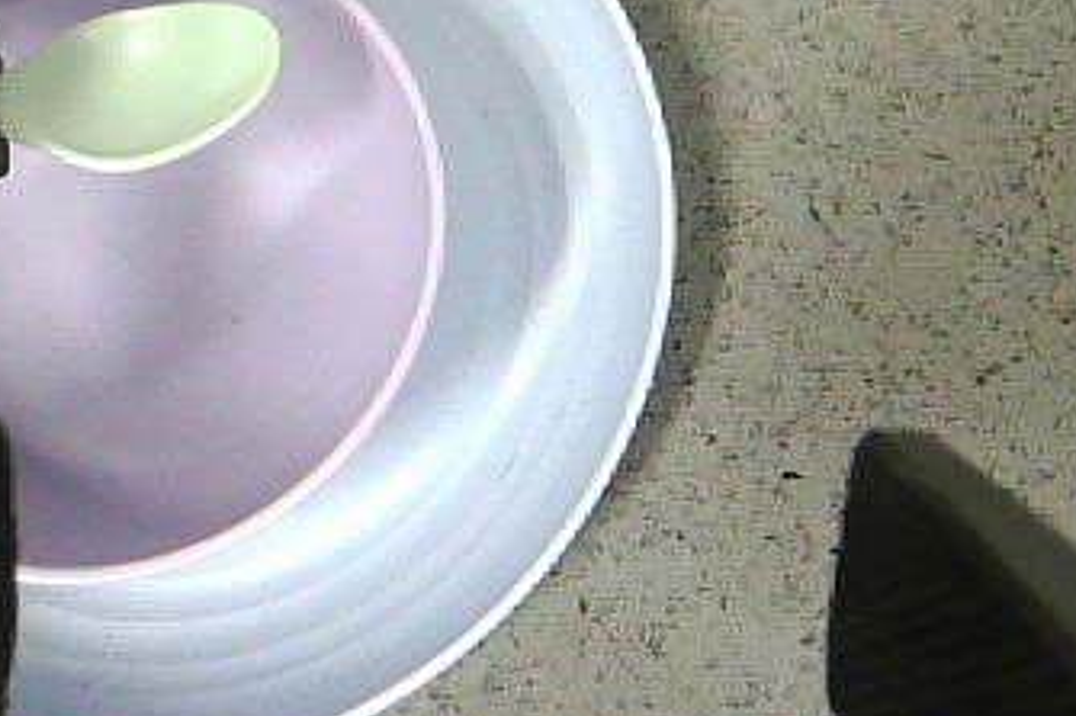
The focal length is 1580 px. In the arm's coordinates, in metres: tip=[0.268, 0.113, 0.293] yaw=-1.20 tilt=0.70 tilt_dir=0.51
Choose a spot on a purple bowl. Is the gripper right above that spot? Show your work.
Purple bowl: pixel (191, 332)
Spot straight below the gripper: (536, 623)
Offset right in the picture ~ -0.072 m
Offset up in the picture ~ 0.058 m
Picture right, in the arm's axes = (cos(yaw), sin(yaw)) = (cos(-1.20), sin(-1.20)) = (0.362, -0.932)
Picture up, in the arm's axes = (-sin(yaw), cos(yaw)) = (0.932, 0.362)
Move = offset right * picture right + offset up * picture up = -0.072 * (0.362, -0.932) + 0.058 * (0.932, 0.362) = (0.028, 0.088) m
Goal = tip + move = (0.268, 0.113) + (0.028, 0.088) = (0.296, 0.201) m
Distance to move = sqrt(0.028**2 + 0.088**2) = 0.092 m
Lined up (within 0.02 m)? 0.092 >= 0.02, so no
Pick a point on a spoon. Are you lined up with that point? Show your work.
Spoon: pixel (133, 91)
Spot straight below the gripper: (536, 623)
Offset right in the picture ~ -0.070 m
Offset up in the picture ~ 0.090 m
Picture right, in the arm's axes = (cos(yaw), sin(yaw)) = (cos(-1.20), sin(-1.20)) = (0.362, -0.932)
Picture up, in the arm's axes = (-sin(yaw), cos(yaw)) = (0.932, 0.362)
Move = offset right * picture right + offset up * picture up = -0.070 * (0.362, -0.932) + 0.090 * (0.932, 0.362) = (0.059, 0.098) m
Goal = tip + move = (0.268, 0.113) + (0.059, 0.098) = (0.327, 0.211) m
Distance to move = sqrt(0.059**2 + 0.098**2) = 0.114 m
Lined up (within 0.02 m)? 0.114 >= 0.02, so no
